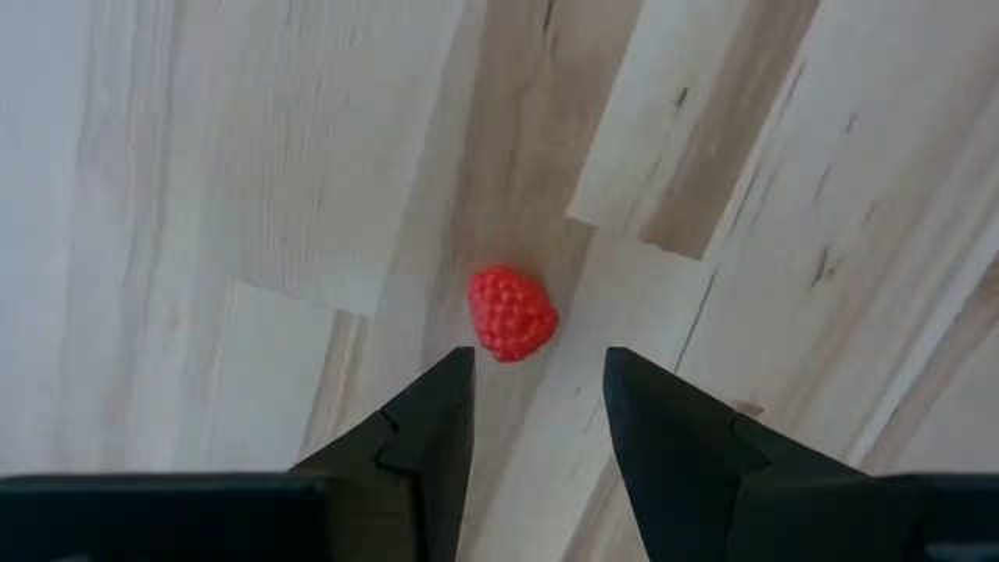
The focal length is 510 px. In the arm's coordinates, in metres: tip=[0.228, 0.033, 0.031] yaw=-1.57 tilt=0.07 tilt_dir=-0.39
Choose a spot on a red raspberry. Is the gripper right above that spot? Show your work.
Red raspberry: at (515, 314)
Where the gripper would land: (536, 321)
Gap right in the picture ≈ -0.005 m
Gap up in the picture ≈ 0.002 m
Picture right, in the arm's axes = (cos(yaw), sin(yaw)) = (cos(-1.57), sin(-1.57)) = (0.001, -1.000)
Picture up, in the arm's axes = (-sin(yaw), cos(yaw)) = (1.000, 0.001)
Move = gap right × picture right + gap up × picture up = -0.005 × (0.001, -1.000) + 0.002 × (1.000, 0.001) = (0.002, 0.005) m
Goal = tip + move = (0.228, 0.033) + (0.002, 0.005) = (0.230, 0.038) m
Distance to move = √(0.002² + 0.005²) = 0.005 m
Lined up (within 0.02 m)? 0.005 < 0.02, so yes
